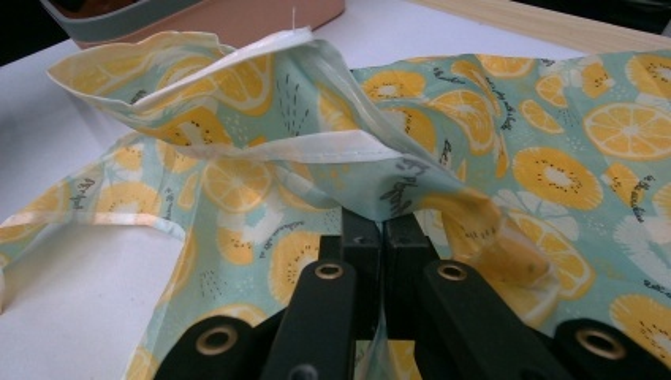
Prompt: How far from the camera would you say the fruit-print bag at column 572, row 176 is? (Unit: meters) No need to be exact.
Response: Close to 0.21 m.

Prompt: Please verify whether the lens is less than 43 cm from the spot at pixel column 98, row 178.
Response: yes

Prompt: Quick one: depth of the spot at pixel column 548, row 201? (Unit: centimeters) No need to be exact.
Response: I'd say 20 cm.

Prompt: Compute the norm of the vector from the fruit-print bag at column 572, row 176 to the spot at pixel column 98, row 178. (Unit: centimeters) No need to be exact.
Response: Estimated: 32 cm.

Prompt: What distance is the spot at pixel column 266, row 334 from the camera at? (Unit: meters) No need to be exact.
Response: Roughly 0.06 m from the viewpoint.

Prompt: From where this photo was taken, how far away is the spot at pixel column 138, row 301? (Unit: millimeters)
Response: About 199 mm from the camera.

